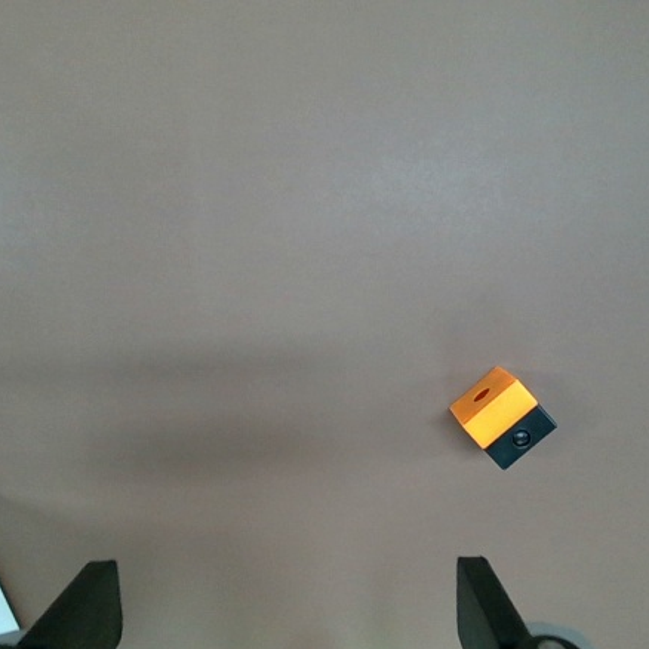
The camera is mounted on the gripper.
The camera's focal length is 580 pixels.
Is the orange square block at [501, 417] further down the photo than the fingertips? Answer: No.
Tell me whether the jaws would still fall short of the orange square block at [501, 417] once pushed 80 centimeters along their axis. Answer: No.
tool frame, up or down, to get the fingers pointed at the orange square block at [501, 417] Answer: Down.
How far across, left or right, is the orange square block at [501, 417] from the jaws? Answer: Right: 18.7 centimeters.
